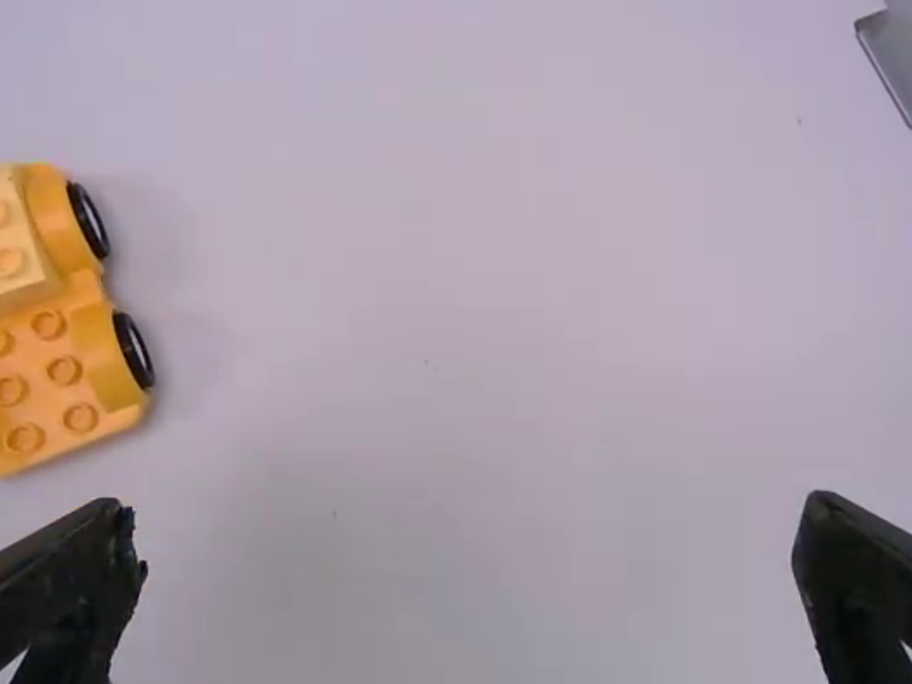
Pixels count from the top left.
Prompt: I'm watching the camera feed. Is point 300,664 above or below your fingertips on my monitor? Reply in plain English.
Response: In the image, point 300,664 is below the fingertips.

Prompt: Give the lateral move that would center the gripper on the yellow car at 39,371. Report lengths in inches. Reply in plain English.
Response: Lining my fingers up with the yellow car at 39,371 takes a sideways move of 5.2 in left.

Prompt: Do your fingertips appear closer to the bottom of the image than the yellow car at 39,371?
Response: Yes.

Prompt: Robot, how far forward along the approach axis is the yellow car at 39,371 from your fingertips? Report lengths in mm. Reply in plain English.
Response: Projected onto the approach axis, the distance from the fingertips to the yellow car at 39,371 comes to 105 mm.

